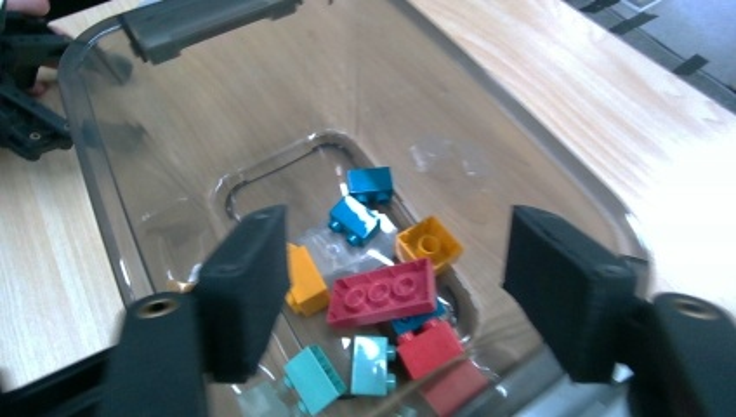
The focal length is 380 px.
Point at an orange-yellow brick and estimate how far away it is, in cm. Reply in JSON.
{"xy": [304, 280], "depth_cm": 23.2}
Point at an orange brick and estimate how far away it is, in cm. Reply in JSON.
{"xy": [427, 242], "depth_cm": 24.4}
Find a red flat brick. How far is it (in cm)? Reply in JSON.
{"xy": [382, 292], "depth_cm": 22.1}
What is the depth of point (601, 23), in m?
1.370
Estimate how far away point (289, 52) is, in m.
0.250
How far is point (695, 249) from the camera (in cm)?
26.6
